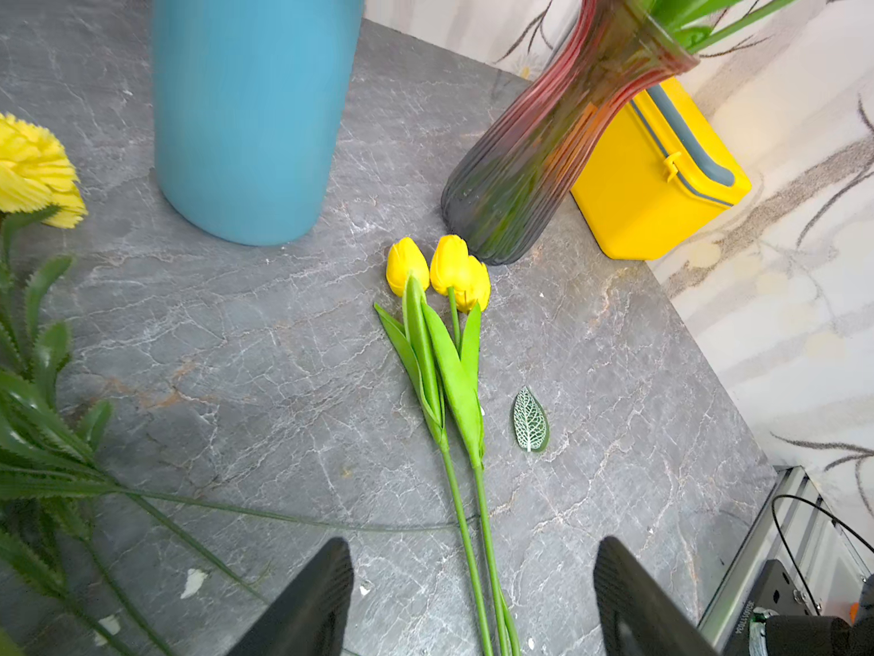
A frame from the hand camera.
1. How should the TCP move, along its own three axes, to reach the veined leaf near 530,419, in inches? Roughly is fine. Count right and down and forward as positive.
+2, +4, +8
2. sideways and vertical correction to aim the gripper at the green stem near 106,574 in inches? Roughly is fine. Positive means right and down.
-6, +2
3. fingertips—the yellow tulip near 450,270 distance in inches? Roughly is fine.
9
